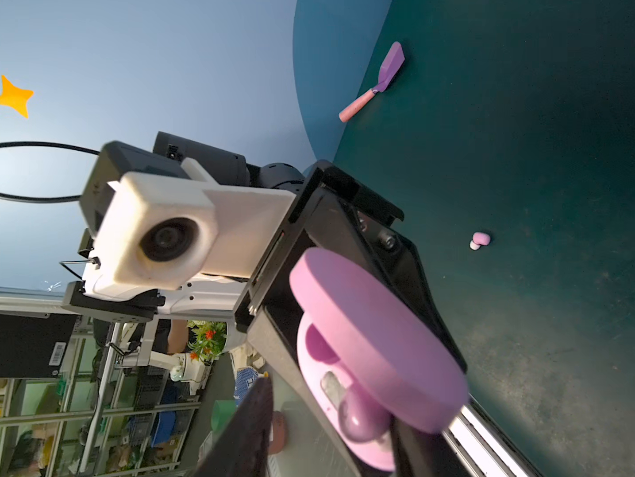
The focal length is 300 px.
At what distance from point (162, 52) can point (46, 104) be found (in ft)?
0.731

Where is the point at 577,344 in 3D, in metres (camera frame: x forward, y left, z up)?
(0.294, -0.260, -0.098)

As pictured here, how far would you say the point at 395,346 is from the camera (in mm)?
73

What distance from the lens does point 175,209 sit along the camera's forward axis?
0.099m

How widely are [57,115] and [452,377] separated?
29.71 inches

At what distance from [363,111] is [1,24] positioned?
0.661m

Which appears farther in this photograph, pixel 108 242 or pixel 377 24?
pixel 377 24

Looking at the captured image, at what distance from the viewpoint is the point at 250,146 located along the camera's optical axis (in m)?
0.719

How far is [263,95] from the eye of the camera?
685 mm

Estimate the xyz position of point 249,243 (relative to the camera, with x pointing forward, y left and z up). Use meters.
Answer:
(0.154, 0.034, -0.002)

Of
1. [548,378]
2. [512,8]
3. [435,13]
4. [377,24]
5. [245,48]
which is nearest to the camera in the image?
[548,378]

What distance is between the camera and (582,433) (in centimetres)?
28.3

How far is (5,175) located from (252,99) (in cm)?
48.3

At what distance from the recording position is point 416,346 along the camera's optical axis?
77mm

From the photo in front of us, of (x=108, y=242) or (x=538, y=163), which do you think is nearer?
(x=108, y=242)

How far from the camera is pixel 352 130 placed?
71.2 cm

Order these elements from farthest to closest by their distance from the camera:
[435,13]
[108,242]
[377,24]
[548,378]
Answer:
[377,24] > [435,13] > [548,378] > [108,242]

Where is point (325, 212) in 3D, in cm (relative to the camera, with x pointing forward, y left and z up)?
(13.2, -0.4, 1.1)

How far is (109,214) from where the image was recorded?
10.0 centimetres

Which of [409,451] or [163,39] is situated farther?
[163,39]

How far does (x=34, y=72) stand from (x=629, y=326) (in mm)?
895

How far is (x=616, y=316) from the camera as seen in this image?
0.272 metres

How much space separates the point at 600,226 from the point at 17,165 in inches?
35.58
